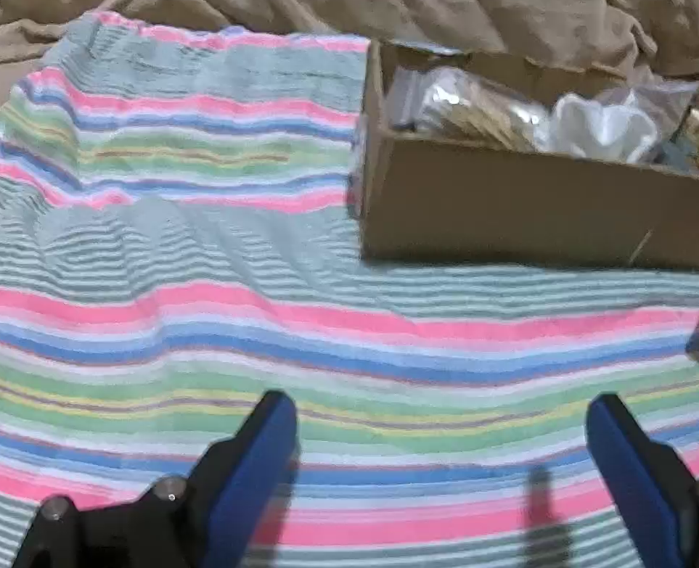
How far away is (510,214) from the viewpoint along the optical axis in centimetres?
18.1

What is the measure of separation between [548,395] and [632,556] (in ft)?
0.250

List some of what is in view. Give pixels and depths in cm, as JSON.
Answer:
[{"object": "cardboard box", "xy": [548, 208], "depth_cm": 17.7}, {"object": "striped towel", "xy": [221, 286], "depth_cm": 17.3}]

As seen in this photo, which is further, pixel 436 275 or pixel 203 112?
pixel 203 112

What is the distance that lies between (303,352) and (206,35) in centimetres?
29.9

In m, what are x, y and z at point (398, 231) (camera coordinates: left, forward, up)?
(-0.021, 0.192, 0.023)

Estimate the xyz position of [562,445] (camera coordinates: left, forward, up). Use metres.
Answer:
(-0.078, 0.145, -0.062)

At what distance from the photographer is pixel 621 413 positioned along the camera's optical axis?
0.306 ft

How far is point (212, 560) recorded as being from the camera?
0.070 metres

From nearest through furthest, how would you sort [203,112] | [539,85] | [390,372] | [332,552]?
1. [332,552]
2. [390,372]
3. [539,85]
4. [203,112]

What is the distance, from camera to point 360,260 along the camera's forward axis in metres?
0.204

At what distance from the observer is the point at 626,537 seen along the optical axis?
120mm

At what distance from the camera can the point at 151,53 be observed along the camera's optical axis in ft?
0.957

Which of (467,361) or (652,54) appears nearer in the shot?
(467,361)

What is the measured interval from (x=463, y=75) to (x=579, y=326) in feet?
0.437

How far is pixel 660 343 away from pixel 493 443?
112mm

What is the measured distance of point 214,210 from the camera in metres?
0.220

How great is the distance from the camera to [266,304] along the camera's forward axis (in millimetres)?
173
